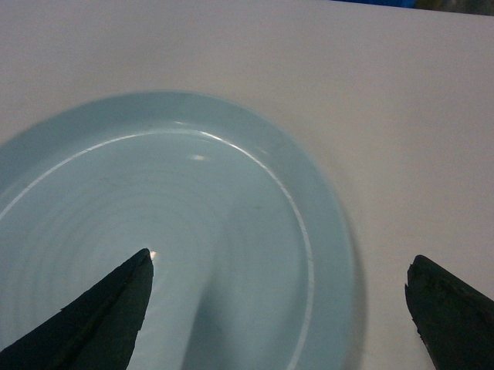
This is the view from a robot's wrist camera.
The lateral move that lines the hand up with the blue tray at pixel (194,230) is 37 millimeters to the left.
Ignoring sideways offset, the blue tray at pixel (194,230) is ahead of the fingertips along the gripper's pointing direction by 41 millimeters.
